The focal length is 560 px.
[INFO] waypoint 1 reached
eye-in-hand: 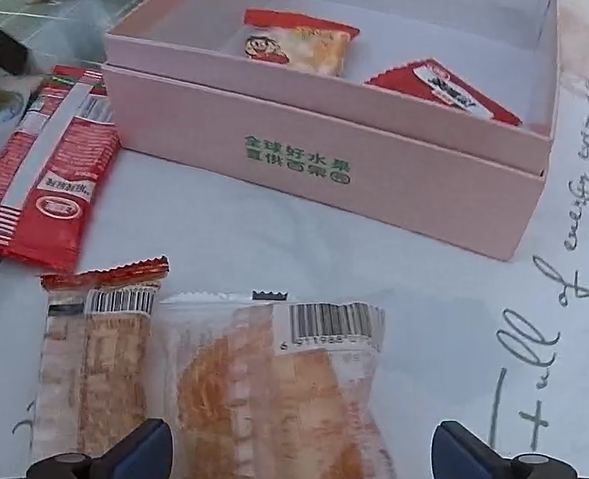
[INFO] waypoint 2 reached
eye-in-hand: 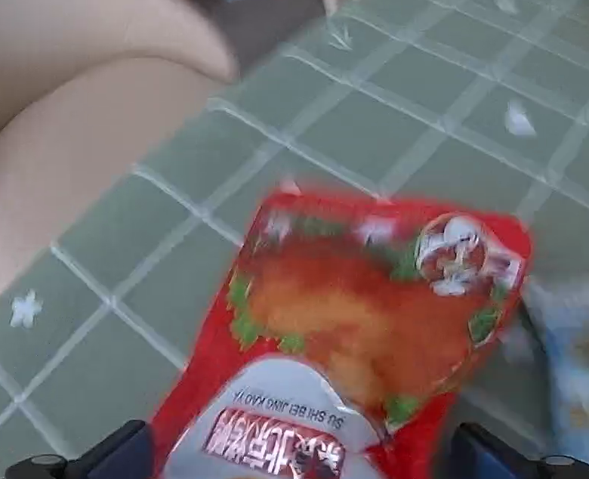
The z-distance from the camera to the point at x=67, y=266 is 21.5 cm.
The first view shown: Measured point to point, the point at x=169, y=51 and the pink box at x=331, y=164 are 8.5 cm apart.
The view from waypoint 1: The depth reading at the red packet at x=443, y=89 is 31.2 cm.
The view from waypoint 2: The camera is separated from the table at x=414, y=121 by 24.3 cm.
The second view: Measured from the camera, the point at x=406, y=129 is 24.0 cm away.
